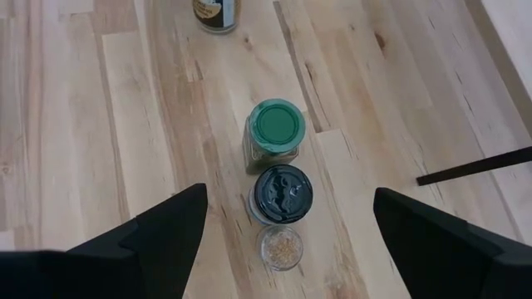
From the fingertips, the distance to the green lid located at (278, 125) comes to 11 cm.
